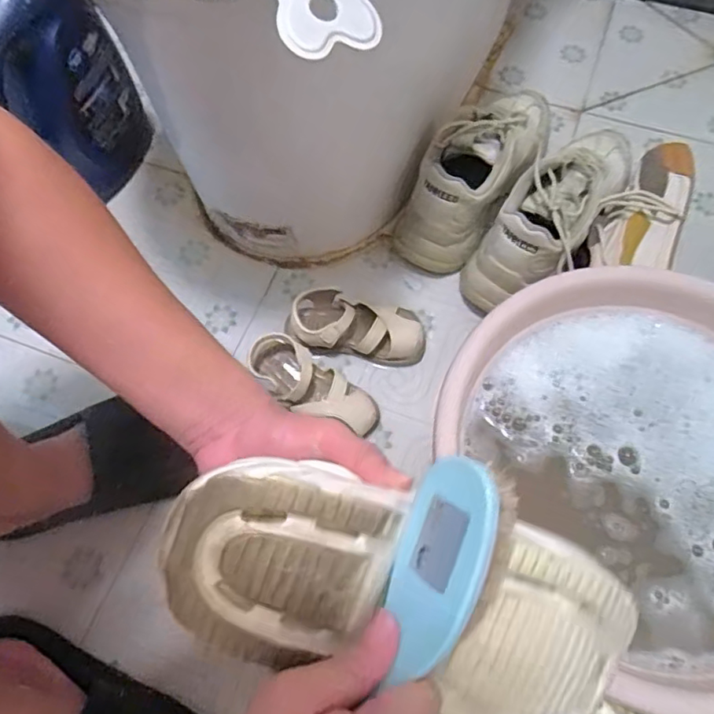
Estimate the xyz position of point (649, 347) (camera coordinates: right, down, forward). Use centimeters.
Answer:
(27.4, -0.9, 52.3)

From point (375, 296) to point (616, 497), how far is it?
13.61 inches

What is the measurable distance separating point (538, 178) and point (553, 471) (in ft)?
1.06

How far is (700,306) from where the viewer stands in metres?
0.52

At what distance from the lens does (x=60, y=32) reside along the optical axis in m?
0.58

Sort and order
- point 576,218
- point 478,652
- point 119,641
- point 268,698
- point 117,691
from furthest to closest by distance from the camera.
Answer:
1. point 576,218
2. point 119,641
3. point 117,691
4. point 478,652
5. point 268,698

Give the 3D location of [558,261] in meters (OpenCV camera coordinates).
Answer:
(0.216, -0.103, 0.599)

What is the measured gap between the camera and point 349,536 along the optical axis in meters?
0.28

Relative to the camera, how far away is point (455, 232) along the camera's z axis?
64.2cm

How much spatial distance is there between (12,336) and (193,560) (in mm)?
520

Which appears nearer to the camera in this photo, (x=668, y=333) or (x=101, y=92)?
(x=668, y=333)

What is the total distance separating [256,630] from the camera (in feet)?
0.91

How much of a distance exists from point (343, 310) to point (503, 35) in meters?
0.56

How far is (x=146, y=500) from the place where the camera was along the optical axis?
568 mm

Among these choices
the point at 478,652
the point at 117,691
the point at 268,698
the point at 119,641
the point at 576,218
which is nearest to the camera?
the point at 268,698

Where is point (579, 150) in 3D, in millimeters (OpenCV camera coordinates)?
(265, -246, 665)

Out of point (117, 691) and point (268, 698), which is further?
point (117, 691)

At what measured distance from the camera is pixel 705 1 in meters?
0.87

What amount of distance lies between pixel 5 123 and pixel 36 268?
0.08 m

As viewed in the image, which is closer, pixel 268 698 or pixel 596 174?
pixel 268 698

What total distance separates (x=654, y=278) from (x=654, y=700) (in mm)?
341

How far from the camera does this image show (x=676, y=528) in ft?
1.51

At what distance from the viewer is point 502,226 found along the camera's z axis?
0.59 metres
